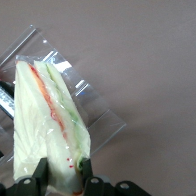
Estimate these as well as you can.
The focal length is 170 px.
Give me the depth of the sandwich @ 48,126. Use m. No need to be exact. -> 0.14 m.
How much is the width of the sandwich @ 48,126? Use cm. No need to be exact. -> It measures about 7 cm.
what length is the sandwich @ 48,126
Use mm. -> close to 119 mm
